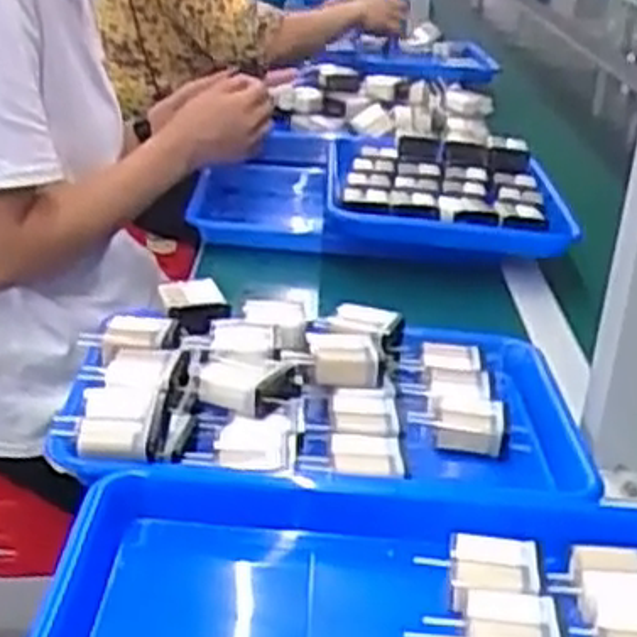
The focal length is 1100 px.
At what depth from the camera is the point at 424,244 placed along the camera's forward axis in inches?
42.05

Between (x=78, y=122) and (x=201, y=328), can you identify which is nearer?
(x=201, y=328)

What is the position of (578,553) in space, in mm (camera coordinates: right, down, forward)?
(138, 125, 579)

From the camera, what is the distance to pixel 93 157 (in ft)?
4.03

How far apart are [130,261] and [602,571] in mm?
737

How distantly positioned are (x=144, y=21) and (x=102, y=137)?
812mm

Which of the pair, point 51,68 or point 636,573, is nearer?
point 636,573

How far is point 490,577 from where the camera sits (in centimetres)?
55.3

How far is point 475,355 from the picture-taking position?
0.82 meters

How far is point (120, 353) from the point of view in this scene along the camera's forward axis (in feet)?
2.40

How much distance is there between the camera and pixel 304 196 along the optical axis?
4.289ft

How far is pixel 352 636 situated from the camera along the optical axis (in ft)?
1.76

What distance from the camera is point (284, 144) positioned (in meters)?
1.34

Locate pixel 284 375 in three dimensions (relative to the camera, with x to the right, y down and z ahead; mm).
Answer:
(-22, 38, 717)

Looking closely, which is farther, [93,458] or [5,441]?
[5,441]

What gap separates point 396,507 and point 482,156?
0.74 meters

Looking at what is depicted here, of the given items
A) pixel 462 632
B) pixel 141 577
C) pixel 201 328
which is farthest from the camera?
pixel 201 328

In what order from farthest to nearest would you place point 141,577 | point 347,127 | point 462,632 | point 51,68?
point 347,127, point 51,68, point 141,577, point 462,632

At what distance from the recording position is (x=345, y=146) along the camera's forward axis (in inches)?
52.31

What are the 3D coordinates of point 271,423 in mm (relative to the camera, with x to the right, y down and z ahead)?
(-30, 66, 692)

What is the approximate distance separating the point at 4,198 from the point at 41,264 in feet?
0.28

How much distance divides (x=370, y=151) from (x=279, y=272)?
0.26 m

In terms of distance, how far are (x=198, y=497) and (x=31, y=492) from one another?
2.021 ft
